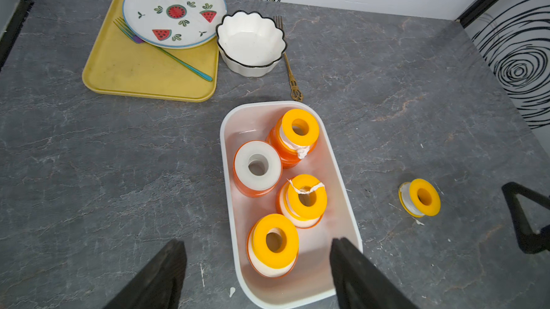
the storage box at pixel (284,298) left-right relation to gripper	Right
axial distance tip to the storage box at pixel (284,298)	0.07 m
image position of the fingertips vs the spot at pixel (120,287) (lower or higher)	Higher
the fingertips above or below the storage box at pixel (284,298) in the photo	Above
